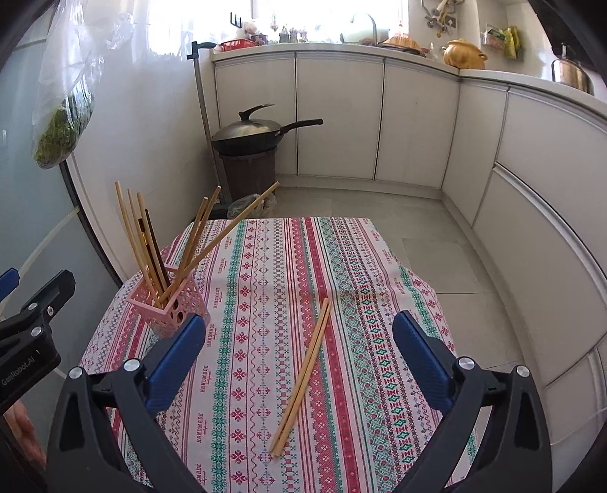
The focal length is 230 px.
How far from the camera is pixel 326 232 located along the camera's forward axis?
1.612 feet

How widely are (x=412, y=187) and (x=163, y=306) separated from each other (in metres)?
1.260

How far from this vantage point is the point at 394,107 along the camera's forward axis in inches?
34.66

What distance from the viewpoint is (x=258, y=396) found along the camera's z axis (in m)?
0.246

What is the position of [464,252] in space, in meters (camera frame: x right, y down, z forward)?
(0.718, 0.008, 0.832)

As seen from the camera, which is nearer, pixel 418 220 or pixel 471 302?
pixel 471 302

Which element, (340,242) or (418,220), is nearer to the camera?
(340,242)

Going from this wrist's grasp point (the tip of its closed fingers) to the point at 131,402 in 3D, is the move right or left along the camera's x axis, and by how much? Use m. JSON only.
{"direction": "left", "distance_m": 0.052}

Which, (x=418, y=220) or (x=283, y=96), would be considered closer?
(x=283, y=96)

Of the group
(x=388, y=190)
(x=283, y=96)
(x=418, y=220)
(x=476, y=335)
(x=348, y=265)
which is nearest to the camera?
(x=348, y=265)

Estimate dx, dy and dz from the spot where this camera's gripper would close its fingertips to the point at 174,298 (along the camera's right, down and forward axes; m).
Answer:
(-0.148, 0.019, 0.114)

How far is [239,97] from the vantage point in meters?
0.926

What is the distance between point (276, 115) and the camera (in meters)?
0.980

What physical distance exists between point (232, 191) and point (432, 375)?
3.451 feet

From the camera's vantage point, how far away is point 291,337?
31.4 centimetres

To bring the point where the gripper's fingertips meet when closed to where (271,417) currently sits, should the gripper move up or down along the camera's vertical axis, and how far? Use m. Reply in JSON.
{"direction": "down", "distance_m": 0.161}

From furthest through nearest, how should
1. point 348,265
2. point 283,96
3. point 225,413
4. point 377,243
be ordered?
1. point 283,96
2. point 377,243
3. point 348,265
4. point 225,413

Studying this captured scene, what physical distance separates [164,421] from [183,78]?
103.5 cm

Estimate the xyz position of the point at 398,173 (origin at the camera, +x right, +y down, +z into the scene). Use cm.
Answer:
(51.8, -40.9, 110.6)

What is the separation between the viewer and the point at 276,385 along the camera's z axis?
0.258 meters

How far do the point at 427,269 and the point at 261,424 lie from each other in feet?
2.530

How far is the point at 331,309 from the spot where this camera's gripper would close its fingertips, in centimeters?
23.2

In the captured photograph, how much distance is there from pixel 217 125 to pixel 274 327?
3.584ft

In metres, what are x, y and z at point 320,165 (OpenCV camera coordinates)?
(0.108, -0.436, 1.140)

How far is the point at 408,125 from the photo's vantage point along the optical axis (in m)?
0.925

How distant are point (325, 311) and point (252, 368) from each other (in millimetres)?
135

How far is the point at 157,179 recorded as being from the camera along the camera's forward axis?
25.94 inches
